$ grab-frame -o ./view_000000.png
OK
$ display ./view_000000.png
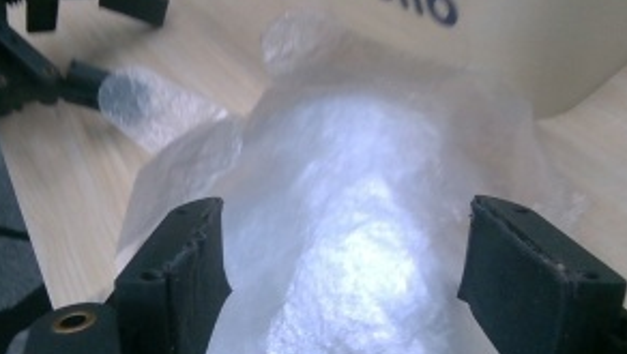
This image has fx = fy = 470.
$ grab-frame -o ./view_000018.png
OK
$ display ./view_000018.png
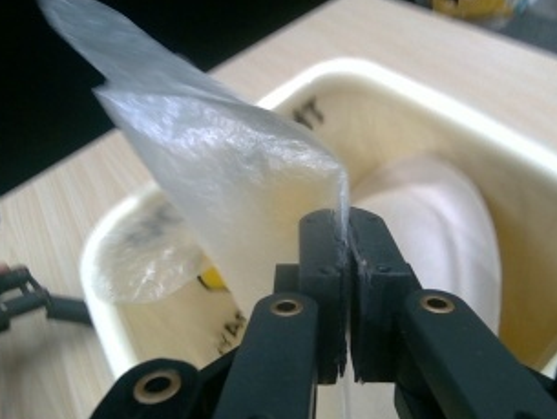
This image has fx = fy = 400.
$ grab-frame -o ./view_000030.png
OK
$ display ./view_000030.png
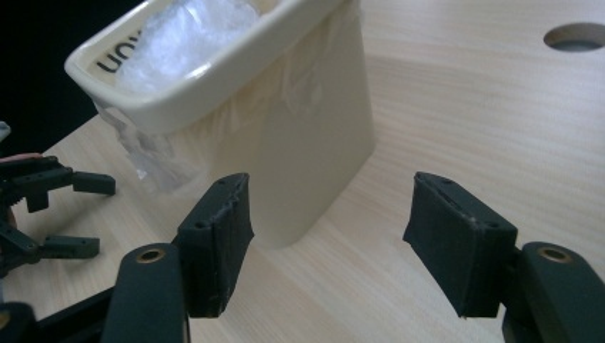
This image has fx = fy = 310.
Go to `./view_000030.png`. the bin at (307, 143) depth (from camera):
0.199m
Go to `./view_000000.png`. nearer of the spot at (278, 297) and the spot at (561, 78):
the spot at (278, 297)
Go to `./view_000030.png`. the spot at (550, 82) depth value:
0.256m
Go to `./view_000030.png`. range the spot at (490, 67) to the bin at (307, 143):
0.211m
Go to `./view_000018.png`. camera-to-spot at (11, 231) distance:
0.423m
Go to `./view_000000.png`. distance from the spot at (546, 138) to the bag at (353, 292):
0.103m
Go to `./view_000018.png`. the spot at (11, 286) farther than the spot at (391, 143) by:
0.093m
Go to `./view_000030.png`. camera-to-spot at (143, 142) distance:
0.173m
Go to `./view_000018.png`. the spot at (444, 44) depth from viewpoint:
0.420m
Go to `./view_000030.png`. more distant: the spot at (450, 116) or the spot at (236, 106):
the spot at (450, 116)
